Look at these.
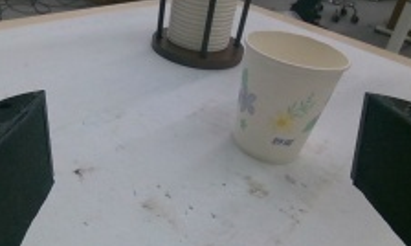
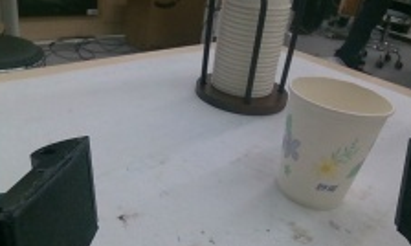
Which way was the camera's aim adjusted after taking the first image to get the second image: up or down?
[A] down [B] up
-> [B] up
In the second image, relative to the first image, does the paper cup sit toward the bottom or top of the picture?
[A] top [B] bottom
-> [B] bottom
